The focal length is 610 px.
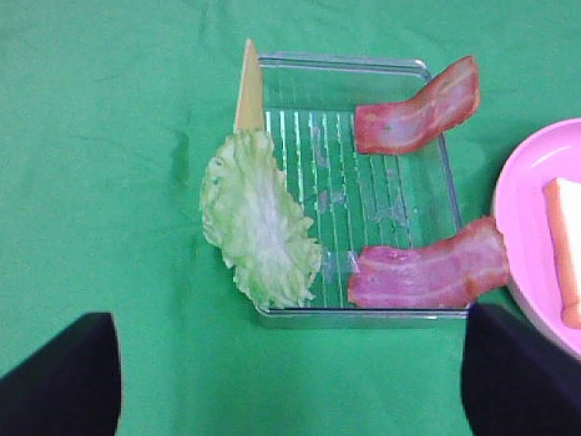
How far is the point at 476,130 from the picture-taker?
49.3 centimetres

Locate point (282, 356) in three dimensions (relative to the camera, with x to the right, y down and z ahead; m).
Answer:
(-0.005, 0.087, 0.389)

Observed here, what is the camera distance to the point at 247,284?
339 millimetres

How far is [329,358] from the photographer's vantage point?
393 mm

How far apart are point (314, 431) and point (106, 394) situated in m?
0.282

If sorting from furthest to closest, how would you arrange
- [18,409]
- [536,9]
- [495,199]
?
[536,9], [495,199], [18,409]

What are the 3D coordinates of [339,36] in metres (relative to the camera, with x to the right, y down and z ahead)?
(0.042, -0.154, 0.516)

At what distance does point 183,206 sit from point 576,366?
0.351 meters

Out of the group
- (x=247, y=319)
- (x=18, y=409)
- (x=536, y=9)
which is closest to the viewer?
(x=18, y=409)

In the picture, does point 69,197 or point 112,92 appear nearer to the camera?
point 69,197

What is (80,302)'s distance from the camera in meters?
0.385

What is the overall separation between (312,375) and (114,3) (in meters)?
0.334

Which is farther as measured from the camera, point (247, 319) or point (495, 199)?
point (495, 199)

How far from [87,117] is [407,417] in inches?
11.76

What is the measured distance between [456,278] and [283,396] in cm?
12.8

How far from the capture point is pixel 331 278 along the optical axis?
416 mm

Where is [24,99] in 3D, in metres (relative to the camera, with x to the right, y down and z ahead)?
(-0.192, -0.086, 0.443)

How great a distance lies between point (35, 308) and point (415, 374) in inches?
9.43

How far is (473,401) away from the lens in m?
0.118

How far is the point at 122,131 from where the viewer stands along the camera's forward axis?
444mm

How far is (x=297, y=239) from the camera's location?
1.329 feet

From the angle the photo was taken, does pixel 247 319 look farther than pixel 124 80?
No

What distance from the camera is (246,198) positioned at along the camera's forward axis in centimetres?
35.8
